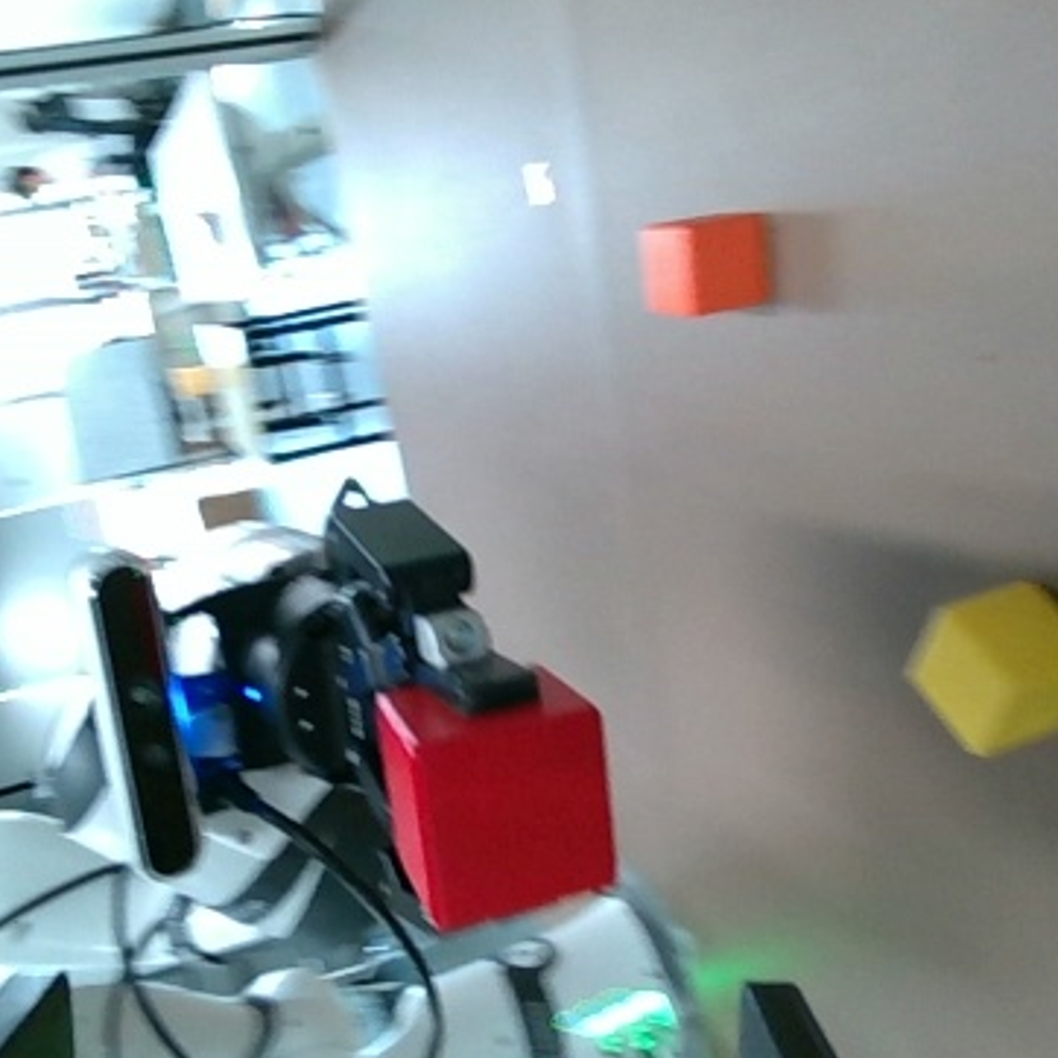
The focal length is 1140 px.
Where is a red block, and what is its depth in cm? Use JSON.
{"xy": [495, 793], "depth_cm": 27.4}
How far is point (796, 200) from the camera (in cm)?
59.0
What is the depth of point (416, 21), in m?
1.07
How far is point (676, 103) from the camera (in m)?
0.68
